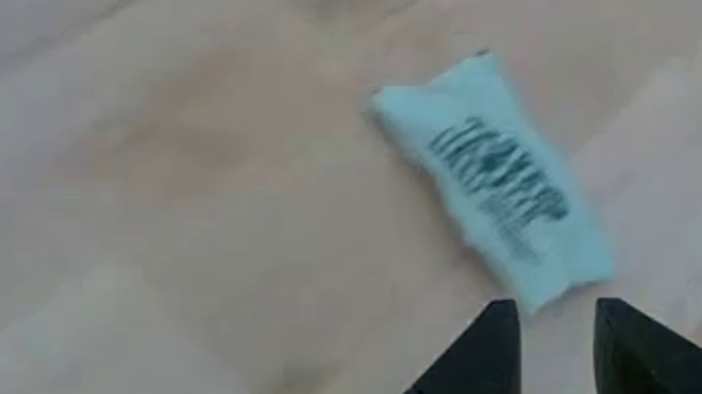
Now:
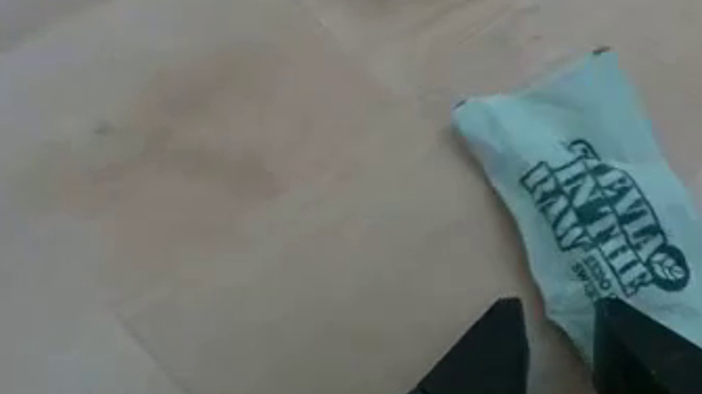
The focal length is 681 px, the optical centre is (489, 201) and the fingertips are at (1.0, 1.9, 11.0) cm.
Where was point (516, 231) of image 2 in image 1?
[430, 181]
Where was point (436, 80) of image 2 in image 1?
[365, 73]
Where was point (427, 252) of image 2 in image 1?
[355, 202]
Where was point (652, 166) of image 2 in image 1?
[527, 134]
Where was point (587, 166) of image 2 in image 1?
[481, 132]
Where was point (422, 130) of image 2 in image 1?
[351, 112]
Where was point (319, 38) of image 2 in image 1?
[275, 43]
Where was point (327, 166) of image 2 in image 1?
[276, 142]
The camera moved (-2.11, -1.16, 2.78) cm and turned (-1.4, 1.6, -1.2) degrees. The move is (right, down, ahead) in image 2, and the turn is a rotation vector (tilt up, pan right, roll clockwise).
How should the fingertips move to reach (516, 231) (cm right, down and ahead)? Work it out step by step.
In image 1: (430, 181)
Lens distortion: small
Corrected for the turn = (430, 181) rotated by (1.4, -1.6, 1.2) degrees = (411, 163)
Disparity in x = 411 - 516 = -105 px
Pixels from centre = 411 - 489 = -78 px
Depth = (focal length × move right - pixels from centre × move ahead) / disparity = (681 × (-2.11) - (-78) × 2.78) / (-105) = (-1436.91 - (-216.84)) / (-105) = -1220.07 / (-105) = 11.6 cm
Right of the camera = (x - centre x) × depth / focal length = (516 - 489) × 11.6 / 681 = 0.5 cm
Down from the camera = (y - centre y) × depth / focal length = (231 - 201) × 11.6 / 681 = 0.5 cm
Offset = (right, down, depth) - fingertips = (0.5, 0.5, 11.6) - (1.0, 1.9, 11.0) = (-0.5, -1.4, 0.6) cm
Between the fingers? maybe
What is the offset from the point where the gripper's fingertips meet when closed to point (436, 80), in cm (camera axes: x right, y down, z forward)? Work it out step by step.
In image 1: (365, 73)
Lens distortion: small
Corrected for the turn = (365, 73) rotated by (1.4, -1.6, 1.2) degrees = (347, 52)
Disparity in x = 347 - 436 = -89 px
Pixels from centre = 347 - 489 = -142 px
Depth = (focal length × move right - pixels from centre × move ahead) / disparity = (681 × (-2.11) - (-142) × 2.78) / (-89) = (-1436.91 - (-394.76)) / (-89) = -1042.15 / (-89) = 11.7 cm
Right of the camera = (x - centre x) × depth / focal length = (436 - 489) × 11.7 / 681 = -0.9 cm
Down from the camera = (y - centre y) × depth / focal length = (80 - 201) × 11.7 / 681 = -2.1 cm
Offset = (right, down, depth) - fingertips = (-0.9, -2.1, 11.7) - (1.0, 1.9, 11.0) = (-1.9, -4.0, 0.7) cm
Between the fingers? no
